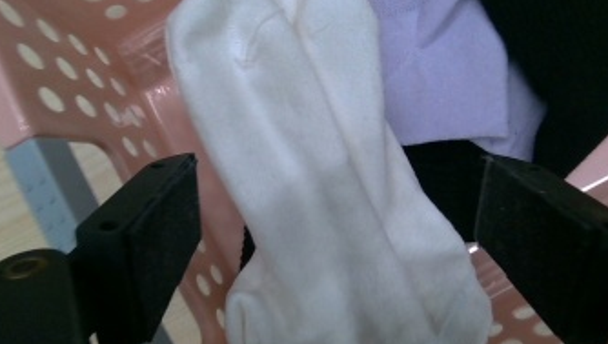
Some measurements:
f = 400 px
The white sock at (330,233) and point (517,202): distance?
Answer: 2.4 in
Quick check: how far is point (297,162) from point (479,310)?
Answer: 3.3 in
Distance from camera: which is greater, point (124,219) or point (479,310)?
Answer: Point (479,310)
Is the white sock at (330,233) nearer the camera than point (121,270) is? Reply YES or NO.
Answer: NO
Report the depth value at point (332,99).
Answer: 5.8 in
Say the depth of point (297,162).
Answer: 5.2 in
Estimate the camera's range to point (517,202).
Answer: 3.5 in
